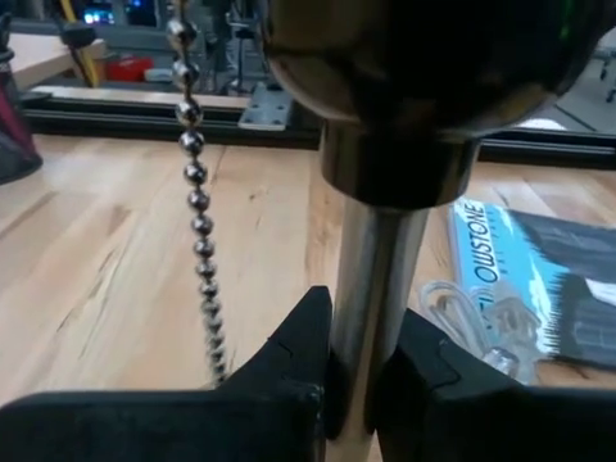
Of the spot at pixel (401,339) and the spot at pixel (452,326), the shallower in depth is the spot at pixel (401,339).
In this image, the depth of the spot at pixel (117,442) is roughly 0.04 meters.
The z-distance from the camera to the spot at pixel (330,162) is 0.06 meters.
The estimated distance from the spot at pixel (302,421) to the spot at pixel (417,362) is 0.04 meters.
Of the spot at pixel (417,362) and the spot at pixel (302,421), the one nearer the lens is the spot at pixel (302,421).
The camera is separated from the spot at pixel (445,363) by 0.06 meters.
